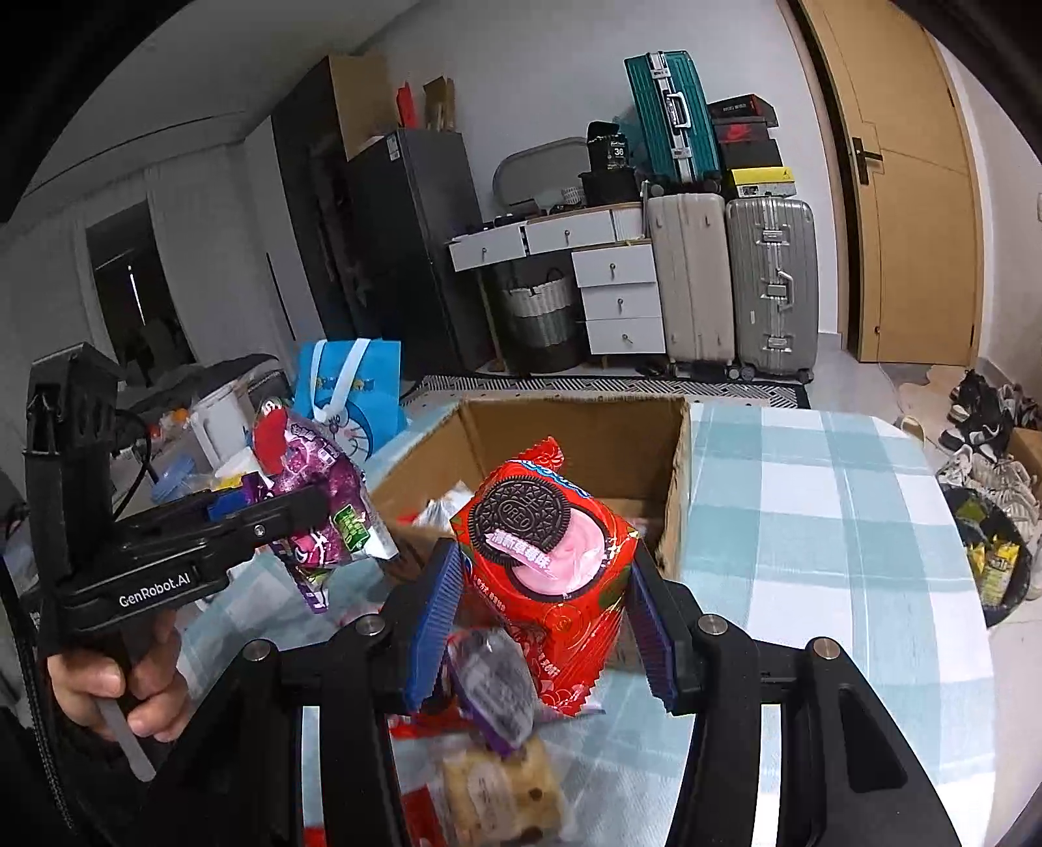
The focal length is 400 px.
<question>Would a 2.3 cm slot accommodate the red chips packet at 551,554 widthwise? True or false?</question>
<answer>false</answer>
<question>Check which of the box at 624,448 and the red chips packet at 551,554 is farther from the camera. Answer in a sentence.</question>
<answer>Looking at the box at 624,448 and the red chips packet at 551,554, the one further back is the box.</answer>
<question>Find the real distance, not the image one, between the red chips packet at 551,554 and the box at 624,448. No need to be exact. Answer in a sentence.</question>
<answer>The red chips packet at 551,554 and the box at 624,448 are 22 cm apart.</answer>
